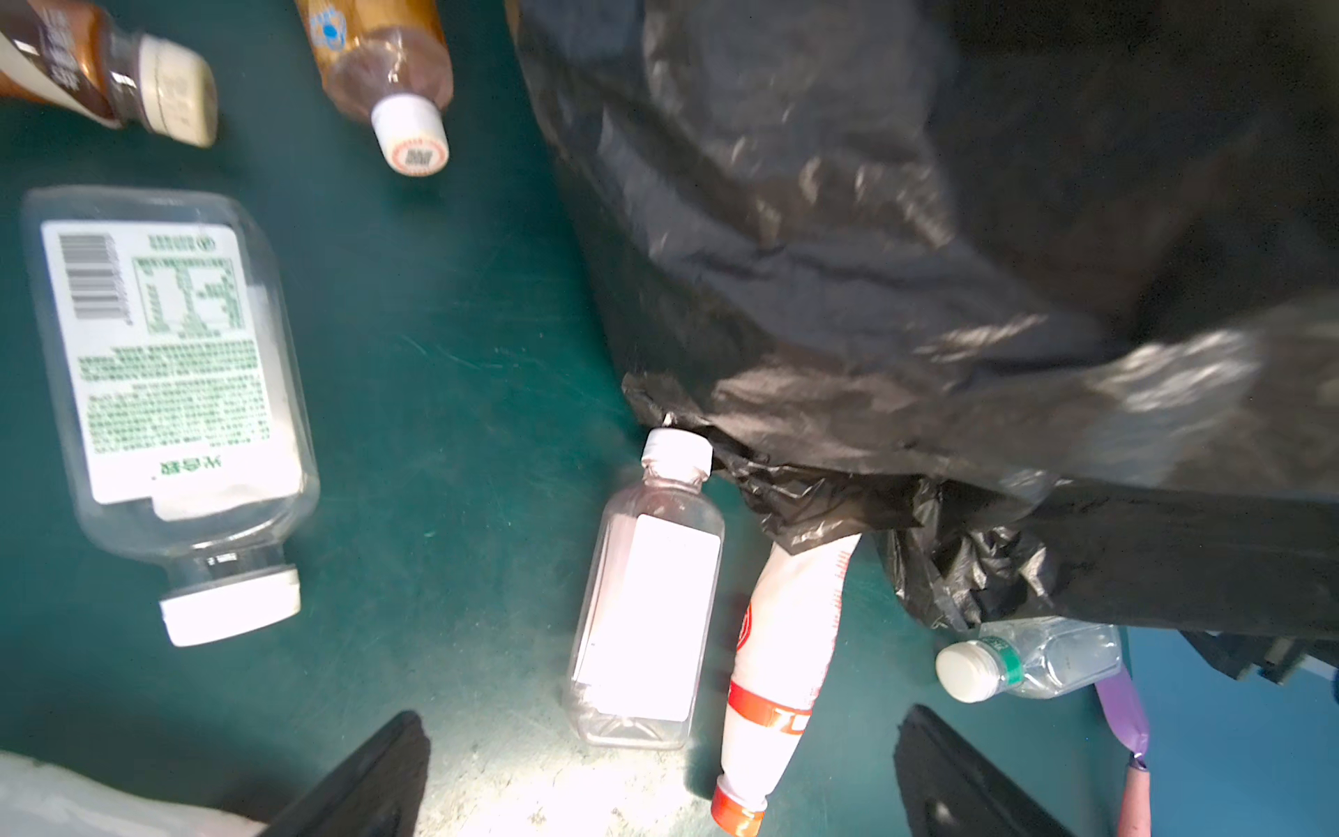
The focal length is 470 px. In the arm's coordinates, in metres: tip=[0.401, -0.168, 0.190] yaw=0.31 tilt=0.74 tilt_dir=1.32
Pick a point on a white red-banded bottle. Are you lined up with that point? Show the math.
White red-banded bottle: pixel (787, 653)
Where the gripper would land, going straight down: (511, 599)
Gap right in the picture ≈ 0.146 m
Gap up in the picture ≈ -0.031 m
Picture right, in the arm's axes = (cos(yaw), sin(yaw)) = (cos(0.31), sin(0.31)) = (0.952, 0.305)
Picture up, in the arm's axes = (-sin(yaw), cos(yaw)) = (-0.305, 0.952)
Move = gap right · picture right + gap up · picture up = 0.146 · (0.952, 0.305) + (-0.031) · (-0.305, 0.952) = (0.148, 0.015) m
New position = tip + move = (0.401, -0.168) + (0.148, 0.015) = (0.549, -0.153) m
Distance to move = √(0.148² + 0.015²) = 0.149 m
Lined up (within 0.02 m)? 0.149 ≥ 0.02, so no
